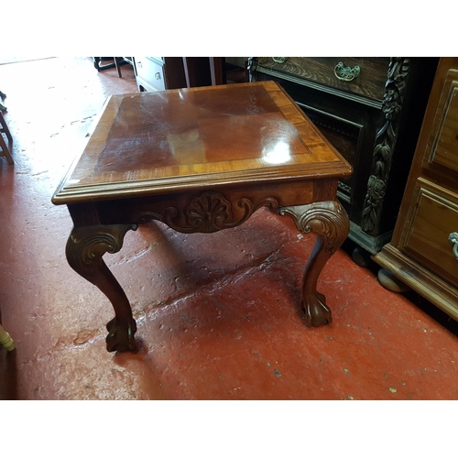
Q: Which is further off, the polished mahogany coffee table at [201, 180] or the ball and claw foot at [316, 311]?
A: ball and claw foot
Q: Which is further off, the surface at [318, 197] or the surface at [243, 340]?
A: surface at [243, 340]
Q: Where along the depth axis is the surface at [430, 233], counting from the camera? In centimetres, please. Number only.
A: 132
